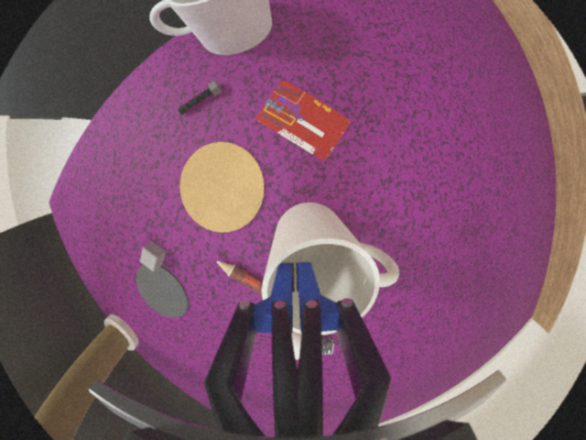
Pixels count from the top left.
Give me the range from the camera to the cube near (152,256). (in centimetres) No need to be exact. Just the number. 21
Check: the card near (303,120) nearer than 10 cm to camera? no
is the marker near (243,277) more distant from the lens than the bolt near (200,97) yes
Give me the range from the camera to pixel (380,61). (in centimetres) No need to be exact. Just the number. 17
